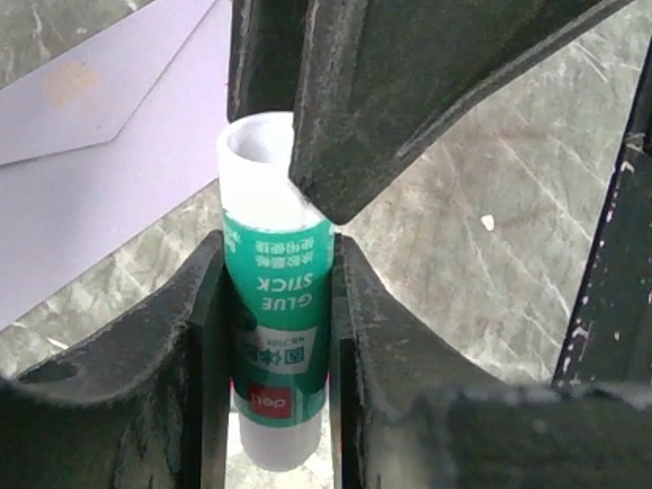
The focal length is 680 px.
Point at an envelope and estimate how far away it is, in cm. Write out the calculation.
Position in the image: (24, 190)
Edges: (37, 71), (145, 227)
Size in the image = √((145 − 37)² + (227 − 71)²) = 190 px
Real size ≈ 10.8 cm
Depth = focal length × real size / size in the image = 680 × 10.8 / 190 = 38.7 cm
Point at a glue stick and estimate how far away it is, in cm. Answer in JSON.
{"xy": [276, 229], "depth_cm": 10.8}
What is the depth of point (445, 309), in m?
0.41
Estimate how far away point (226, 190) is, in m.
0.11
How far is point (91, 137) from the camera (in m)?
0.38
